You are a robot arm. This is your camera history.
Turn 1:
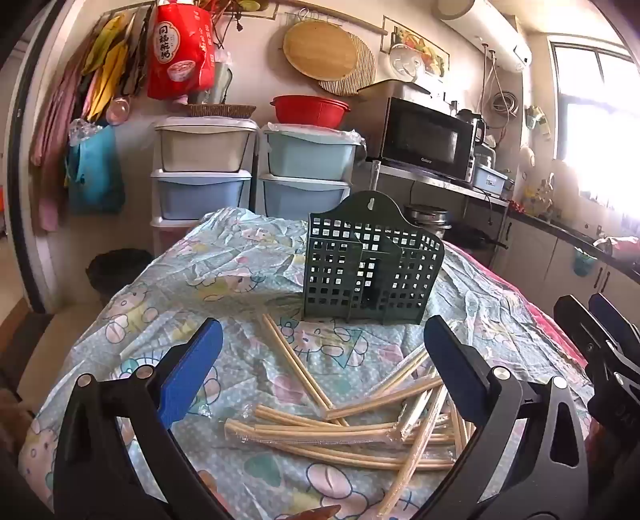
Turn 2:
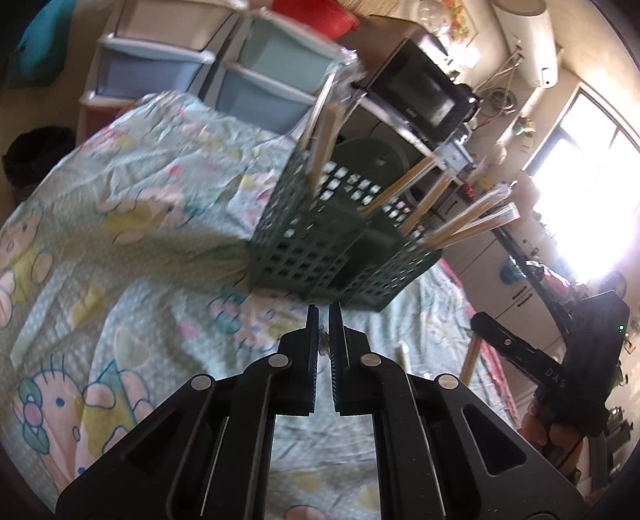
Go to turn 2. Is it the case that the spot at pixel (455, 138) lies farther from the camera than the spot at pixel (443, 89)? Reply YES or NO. YES.
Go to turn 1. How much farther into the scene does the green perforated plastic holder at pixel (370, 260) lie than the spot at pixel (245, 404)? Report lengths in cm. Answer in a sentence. Measured from the camera, the green perforated plastic holder at pixel (370, 260) sits behind the spot at pixel (245, 404) by 11.6 centimetres.
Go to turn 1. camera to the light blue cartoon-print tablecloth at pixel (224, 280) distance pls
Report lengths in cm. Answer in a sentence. The range from the camera to the light blue cartoon-print tablecloth at pixel (224, 280) is 34.4 centimetres.
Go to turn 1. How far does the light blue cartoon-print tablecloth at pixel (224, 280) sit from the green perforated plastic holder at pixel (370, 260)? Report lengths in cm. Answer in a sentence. Going straight from the green perforated plastic holder at pixel (370, 260) to the light blue cartoon-print tablecloth at pixel (224, 280) covers 21.0 centimetres.
